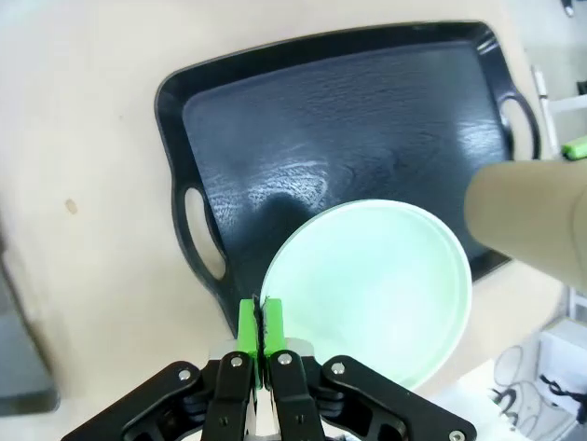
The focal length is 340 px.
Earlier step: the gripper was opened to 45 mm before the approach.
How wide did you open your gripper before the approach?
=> 45 mm
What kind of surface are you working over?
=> You are working over a light beige tabletop.
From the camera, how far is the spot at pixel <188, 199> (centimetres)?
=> 29.7 centimeters.
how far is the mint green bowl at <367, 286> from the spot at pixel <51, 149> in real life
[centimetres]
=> 31.0 centimeters.
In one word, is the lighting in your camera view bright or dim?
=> Bright
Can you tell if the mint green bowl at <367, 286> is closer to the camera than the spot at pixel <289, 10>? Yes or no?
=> Yes.
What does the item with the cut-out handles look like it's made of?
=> Black plastic or painted wood
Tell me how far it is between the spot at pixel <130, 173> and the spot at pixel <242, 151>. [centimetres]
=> 10.7 centimeters.
